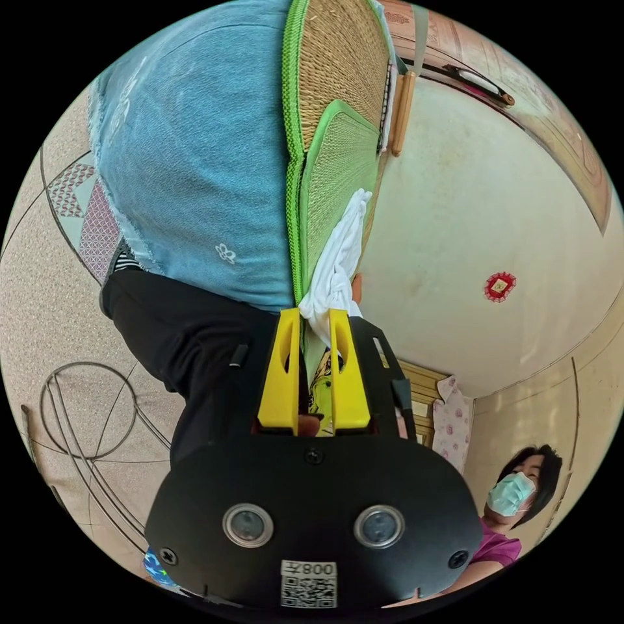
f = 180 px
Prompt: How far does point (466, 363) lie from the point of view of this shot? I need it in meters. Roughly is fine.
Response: 1.65 meters

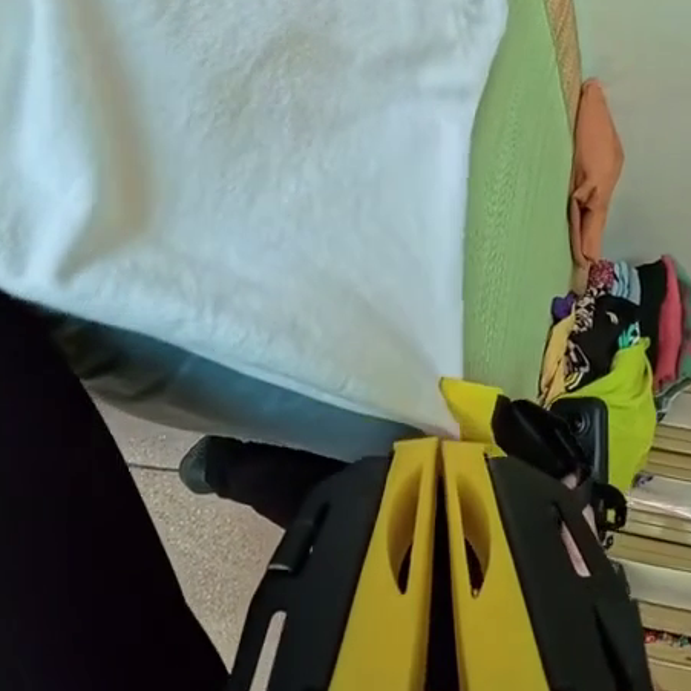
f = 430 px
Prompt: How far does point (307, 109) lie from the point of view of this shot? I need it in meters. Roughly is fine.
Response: 0.18 meters

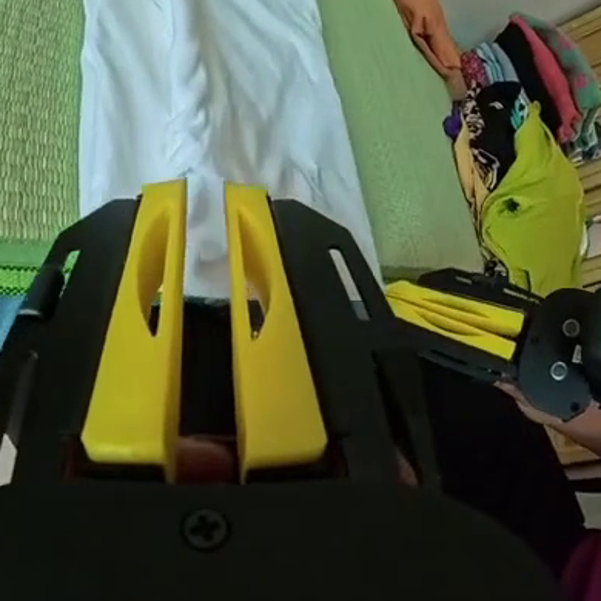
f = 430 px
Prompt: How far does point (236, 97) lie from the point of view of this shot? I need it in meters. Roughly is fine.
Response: 0.31 meters

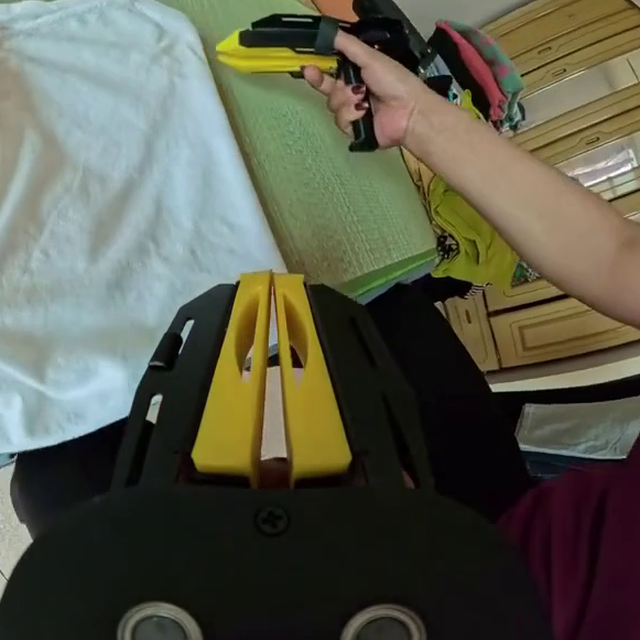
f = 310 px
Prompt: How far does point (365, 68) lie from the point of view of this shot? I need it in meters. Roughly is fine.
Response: 0.23 meters

